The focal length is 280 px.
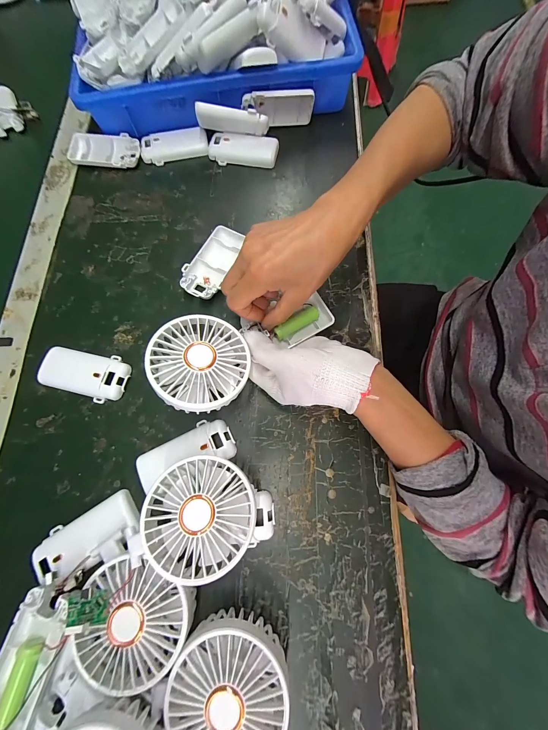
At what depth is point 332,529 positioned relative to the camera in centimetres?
25.5

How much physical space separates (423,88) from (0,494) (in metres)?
0.564

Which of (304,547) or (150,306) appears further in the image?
(150,306)

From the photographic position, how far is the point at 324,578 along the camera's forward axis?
0.806 feet

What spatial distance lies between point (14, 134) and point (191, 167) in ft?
1.050

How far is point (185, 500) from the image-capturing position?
0.694ft

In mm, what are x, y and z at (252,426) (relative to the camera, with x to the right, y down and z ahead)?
(-22, 63, 284)

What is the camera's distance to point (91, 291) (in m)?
0.335

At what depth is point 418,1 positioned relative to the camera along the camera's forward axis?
1679 millimetres

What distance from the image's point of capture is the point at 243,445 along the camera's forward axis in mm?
280

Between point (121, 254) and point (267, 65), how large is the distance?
0.286 meters

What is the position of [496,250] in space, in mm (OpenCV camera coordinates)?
(944, -485, 1169)

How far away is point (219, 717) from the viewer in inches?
7.43

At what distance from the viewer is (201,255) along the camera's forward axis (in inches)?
12.94

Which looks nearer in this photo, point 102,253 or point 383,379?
point 383,379

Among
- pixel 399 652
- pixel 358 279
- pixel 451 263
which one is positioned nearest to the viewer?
pixel 399 652

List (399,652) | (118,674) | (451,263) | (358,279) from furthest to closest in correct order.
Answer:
(451,263), (358,279), (399,652), (118,674)

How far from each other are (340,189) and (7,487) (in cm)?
42.6

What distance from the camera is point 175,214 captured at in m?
0.365

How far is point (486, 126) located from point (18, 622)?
22.40 inches

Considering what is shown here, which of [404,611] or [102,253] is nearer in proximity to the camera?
[404,611]

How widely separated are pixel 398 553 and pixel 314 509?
0.270 ft

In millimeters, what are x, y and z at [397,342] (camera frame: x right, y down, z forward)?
(201, -36, 451)
